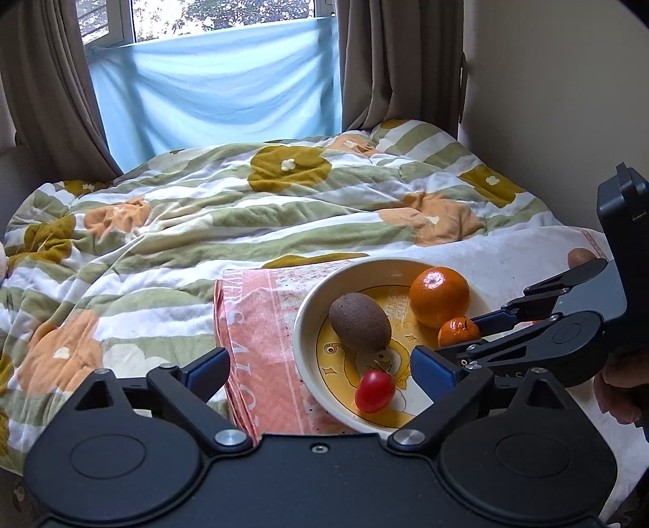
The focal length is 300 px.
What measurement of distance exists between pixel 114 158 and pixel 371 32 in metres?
1.32

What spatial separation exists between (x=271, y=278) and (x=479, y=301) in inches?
9.55

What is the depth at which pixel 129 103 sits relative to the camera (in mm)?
1021

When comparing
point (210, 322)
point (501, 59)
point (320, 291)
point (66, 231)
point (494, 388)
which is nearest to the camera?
point (494, 388)

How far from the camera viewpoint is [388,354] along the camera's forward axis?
0.27m

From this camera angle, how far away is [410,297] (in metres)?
0.28

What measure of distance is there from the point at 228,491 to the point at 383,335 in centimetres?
21.6

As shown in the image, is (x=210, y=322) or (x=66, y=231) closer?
(x=210, y=322)

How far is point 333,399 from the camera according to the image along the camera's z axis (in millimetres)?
234

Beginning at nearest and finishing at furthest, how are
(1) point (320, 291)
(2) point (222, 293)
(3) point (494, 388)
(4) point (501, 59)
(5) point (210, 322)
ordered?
(3) point (494, 388), (1) point (320, 291), (2) point (222, 293), (5) point (210, 322), (4) point (501, 59)

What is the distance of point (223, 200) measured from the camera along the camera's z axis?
828 millimetres

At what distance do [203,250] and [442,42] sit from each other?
1.40 metres

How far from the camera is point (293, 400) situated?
0.25 m

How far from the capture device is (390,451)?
2.31 inches

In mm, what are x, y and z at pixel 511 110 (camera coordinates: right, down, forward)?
(812, -729, 940)

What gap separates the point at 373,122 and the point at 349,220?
2.414 ft

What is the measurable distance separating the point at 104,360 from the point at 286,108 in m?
1.31

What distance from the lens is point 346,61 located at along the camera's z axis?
1.02 m

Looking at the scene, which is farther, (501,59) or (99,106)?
(99,106)

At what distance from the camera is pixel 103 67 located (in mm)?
839

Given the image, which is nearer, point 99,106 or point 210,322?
point 210,322

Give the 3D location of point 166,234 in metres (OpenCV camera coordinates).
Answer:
(-0.397, -0.122, 0.707)

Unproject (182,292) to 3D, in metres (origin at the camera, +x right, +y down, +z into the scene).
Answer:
(-0.303, 0.023, 0.619)
